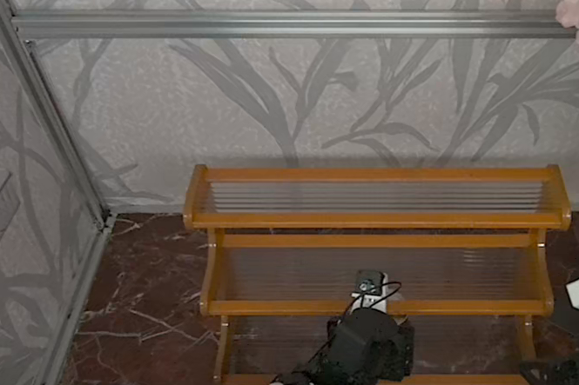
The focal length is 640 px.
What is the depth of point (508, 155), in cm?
119.3
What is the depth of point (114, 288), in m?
1.12
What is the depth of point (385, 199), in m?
1.23
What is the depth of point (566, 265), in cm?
115.2
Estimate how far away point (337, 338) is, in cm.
69.9
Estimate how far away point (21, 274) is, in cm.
102.4
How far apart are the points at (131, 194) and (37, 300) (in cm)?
27.5
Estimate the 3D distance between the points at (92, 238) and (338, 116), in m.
0.55
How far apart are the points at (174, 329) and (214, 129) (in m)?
0.36
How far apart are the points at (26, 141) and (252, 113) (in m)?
0.36
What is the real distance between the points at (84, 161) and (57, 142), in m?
0.07
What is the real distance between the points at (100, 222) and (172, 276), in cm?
23.6
